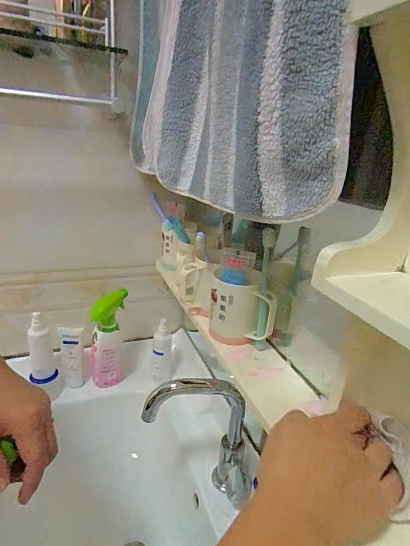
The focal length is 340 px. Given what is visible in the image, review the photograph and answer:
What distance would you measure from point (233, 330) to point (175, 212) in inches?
14.14

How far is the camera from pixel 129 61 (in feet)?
2.10

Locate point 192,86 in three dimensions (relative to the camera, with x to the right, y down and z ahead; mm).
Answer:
(-16, -237, 427)

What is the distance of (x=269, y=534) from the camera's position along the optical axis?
0.23m

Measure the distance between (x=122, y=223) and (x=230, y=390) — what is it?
48.5 centimetres

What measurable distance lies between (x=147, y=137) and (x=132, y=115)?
0.841 ft

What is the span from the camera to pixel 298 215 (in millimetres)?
295

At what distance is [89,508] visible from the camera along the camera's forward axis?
0.66 metres

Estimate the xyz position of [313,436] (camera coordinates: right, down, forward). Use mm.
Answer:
(95, 143, 294)

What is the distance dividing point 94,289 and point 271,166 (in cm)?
62.0

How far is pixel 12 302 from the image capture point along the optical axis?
28.94 inches

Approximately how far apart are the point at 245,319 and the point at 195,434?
361mm

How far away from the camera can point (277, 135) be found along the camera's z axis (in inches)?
10.64

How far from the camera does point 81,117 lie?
695 mm

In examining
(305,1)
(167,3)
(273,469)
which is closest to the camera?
(305,1)

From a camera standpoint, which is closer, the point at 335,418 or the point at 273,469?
the point at 273,469

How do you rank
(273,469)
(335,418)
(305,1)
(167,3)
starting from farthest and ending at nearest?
(167,3)
(335,418)
(273,469)
(305,1)

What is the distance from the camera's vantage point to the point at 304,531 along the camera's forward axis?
23.9cm

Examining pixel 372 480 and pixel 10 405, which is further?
pixel 10 405

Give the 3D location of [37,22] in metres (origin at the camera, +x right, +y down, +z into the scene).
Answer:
(-0.262, -0.391, 0.525)

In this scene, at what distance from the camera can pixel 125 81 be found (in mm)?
654

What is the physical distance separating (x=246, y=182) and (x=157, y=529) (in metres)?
0.66

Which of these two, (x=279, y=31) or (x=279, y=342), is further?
(x=279, y=342)
